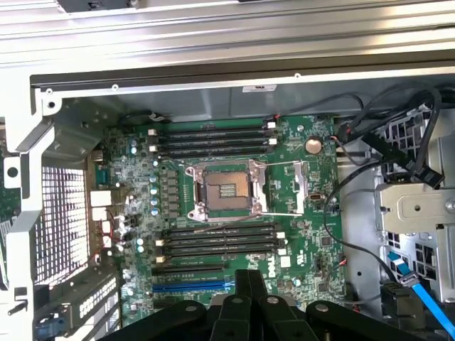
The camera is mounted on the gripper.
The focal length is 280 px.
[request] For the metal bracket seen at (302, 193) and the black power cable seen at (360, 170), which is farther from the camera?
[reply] the metal bracket
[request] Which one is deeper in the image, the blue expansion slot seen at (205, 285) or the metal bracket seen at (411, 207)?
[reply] the blue expansion slot
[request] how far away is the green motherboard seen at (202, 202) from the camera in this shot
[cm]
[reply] 35.6 centimetres
